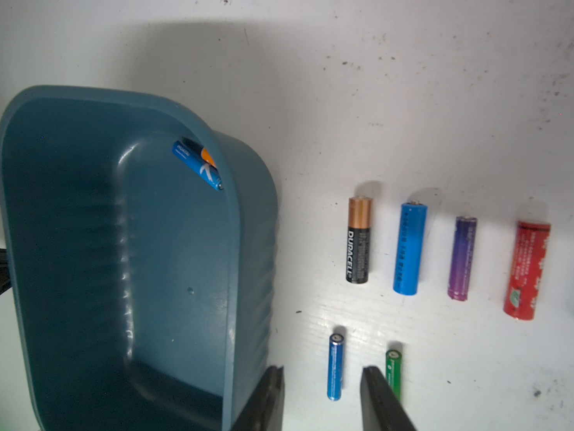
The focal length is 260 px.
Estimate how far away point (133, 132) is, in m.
0.187
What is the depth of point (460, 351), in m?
0.159
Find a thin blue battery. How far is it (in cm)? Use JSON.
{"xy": [192, 159], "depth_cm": 17.5}
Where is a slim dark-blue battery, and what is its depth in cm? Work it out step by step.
Location: (412, 209)
Endpoints: (404, 294), (415, 201)
Size in the image = sqrt((415 - 404)^2 + (294 - 201)^2) = 94 px
Real size ≈ 4.9 cm
Depth = focal length * real size / size in the image = 260 * 4.9 / 94 = 13.6 cm
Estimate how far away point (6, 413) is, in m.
0.330
